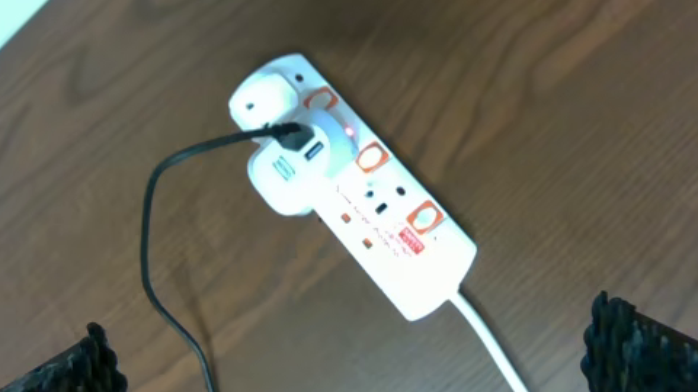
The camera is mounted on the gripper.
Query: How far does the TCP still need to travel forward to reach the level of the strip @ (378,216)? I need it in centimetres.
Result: 21.0cm
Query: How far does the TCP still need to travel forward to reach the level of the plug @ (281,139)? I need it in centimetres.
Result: 21.0cm
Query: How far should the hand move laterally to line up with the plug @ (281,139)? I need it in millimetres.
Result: left by 36mm
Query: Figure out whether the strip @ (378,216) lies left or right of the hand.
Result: right
